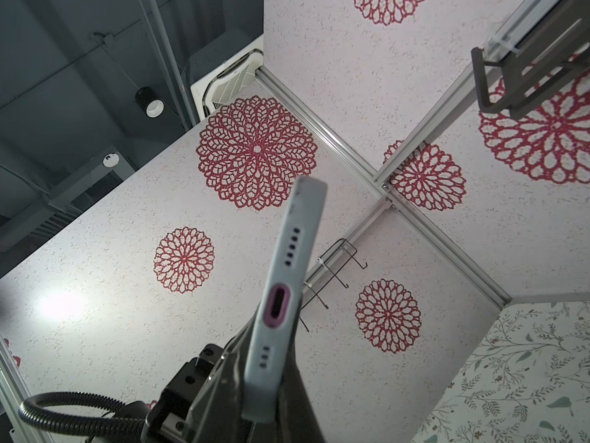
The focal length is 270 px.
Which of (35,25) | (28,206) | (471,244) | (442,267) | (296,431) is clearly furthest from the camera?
(28,206)

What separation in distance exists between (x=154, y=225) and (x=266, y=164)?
37.4cm

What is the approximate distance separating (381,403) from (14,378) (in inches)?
35.01

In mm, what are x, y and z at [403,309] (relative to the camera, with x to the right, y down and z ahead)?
(280, 216, 769)

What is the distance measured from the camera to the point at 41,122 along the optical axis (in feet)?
7.230

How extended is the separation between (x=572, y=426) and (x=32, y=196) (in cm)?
319.9

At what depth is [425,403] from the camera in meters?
0.710

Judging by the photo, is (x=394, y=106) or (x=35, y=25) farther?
(x=35, y=25)

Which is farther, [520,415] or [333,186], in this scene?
[333,186]

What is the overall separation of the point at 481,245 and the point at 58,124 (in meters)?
3.305

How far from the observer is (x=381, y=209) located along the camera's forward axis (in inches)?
32.03

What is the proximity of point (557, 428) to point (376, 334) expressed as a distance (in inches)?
13.36

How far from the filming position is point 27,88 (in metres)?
1.983

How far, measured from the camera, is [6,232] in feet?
6.689

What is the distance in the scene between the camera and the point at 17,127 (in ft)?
6.839

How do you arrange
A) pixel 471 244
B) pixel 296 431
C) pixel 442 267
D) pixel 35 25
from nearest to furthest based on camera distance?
pixel 296 431, pixel 471 244, pixel 442 267, pixel 35 25

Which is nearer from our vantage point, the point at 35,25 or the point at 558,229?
the point at 558,229

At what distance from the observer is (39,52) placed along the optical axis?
1.911 metres

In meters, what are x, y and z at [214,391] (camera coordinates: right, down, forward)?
(-0.023, 0.044, 0.075)

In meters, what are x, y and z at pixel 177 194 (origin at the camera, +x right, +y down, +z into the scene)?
(-0.356, -0.077, 0.775)

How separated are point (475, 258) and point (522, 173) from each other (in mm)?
285

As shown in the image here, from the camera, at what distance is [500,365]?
0.603m

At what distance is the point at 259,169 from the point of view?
0.831 metres
